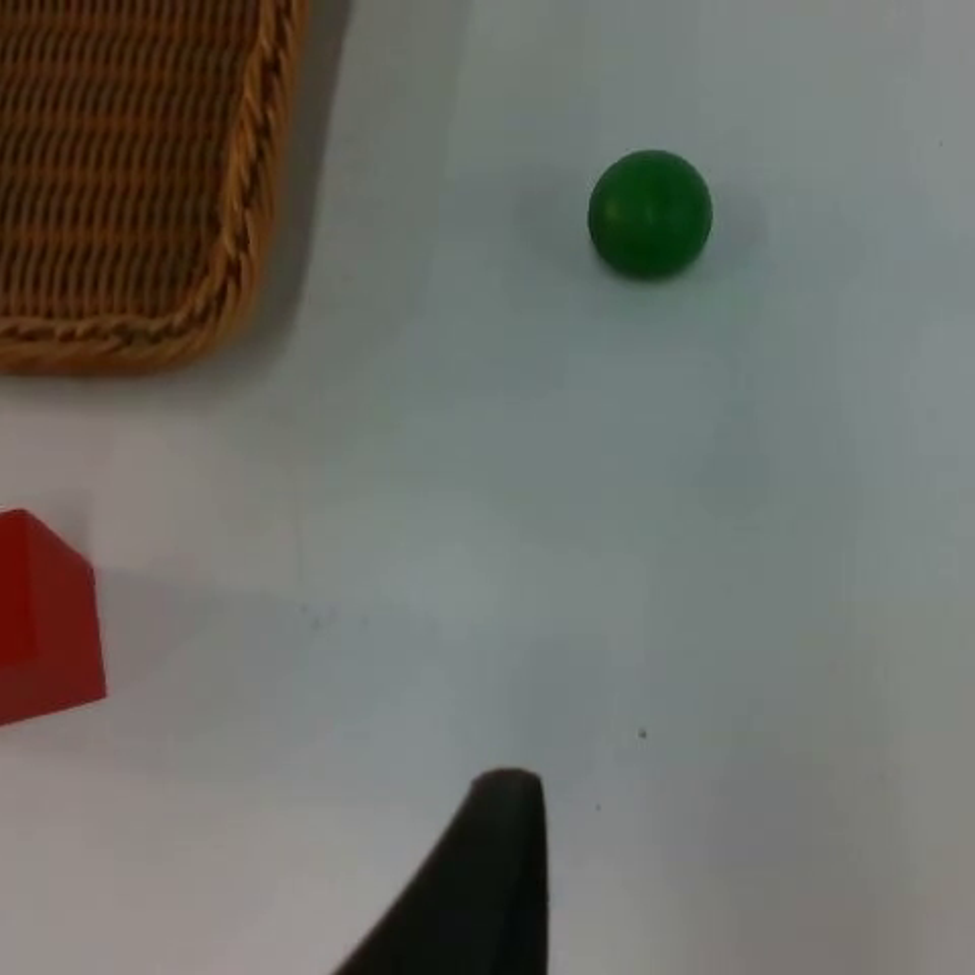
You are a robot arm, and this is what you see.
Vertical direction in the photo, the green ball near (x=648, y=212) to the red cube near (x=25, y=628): down.
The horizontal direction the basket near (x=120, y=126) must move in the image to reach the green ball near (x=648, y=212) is right.
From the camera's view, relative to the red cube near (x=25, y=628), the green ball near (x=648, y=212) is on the right.
